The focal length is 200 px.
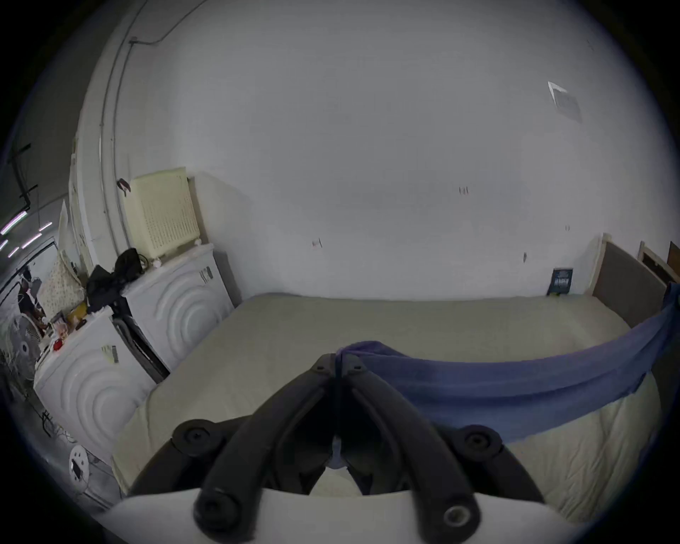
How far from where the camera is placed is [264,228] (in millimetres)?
946

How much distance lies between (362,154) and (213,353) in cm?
96.6

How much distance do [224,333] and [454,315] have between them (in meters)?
0.955

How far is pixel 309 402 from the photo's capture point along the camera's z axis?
69mm

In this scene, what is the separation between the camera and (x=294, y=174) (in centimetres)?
78.9

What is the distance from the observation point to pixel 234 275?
3.785 feet

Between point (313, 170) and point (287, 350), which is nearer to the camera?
point (287, 350)

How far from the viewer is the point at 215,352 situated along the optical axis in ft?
2.143

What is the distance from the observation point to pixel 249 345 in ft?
2.228

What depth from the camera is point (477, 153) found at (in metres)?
0.551

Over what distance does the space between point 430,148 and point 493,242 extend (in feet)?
1.491

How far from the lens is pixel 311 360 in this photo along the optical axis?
0.598m

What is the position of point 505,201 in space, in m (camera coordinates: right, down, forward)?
(0.655, -0.285, 0.586)

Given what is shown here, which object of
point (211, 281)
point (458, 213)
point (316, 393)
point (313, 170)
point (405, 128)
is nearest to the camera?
point (316, 393)

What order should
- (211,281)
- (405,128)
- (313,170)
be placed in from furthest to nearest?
(211,281), (313,170), (405,128)

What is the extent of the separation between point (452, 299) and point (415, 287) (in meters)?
0.188

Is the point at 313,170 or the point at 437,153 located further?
the point at 313,170

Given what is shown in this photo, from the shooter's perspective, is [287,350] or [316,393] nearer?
[316,393]

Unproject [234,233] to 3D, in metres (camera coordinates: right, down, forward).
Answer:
(-0.592, -0.220, 1.015)

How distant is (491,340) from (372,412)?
2.281ft

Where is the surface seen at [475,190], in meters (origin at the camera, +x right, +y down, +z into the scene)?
(0.515, -0.317, 0.616)

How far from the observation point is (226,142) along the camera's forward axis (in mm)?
788

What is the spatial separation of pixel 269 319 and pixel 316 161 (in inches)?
27.58
